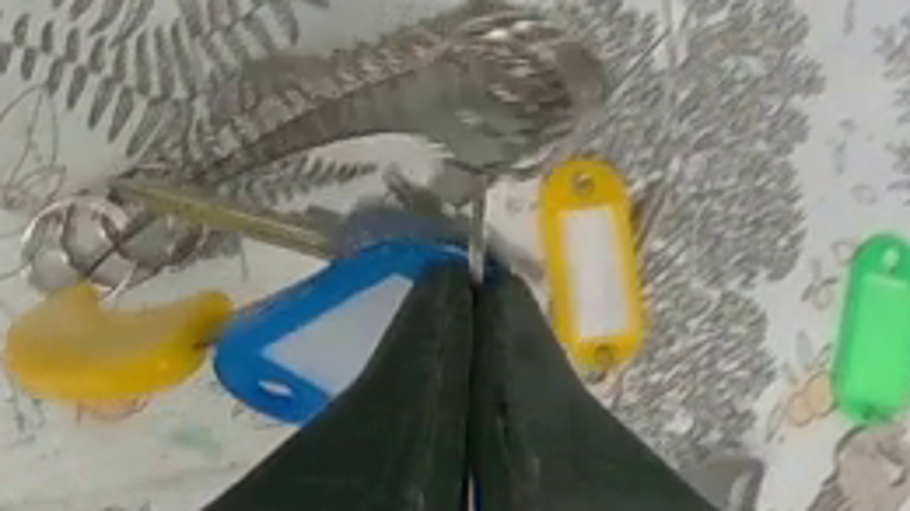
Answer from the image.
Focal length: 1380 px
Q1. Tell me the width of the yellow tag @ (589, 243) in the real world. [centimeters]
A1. 2.1 centimeters

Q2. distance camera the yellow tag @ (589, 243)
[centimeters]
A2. 31.5 centimeters

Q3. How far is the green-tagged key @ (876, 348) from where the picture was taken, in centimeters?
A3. 34.6 centimeters

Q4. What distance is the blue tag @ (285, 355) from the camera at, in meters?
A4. 0.296 meters

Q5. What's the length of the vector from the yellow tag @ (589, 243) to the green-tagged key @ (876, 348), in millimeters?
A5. 86 millimeters

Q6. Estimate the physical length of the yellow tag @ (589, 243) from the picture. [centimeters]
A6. 4.9 centimeters

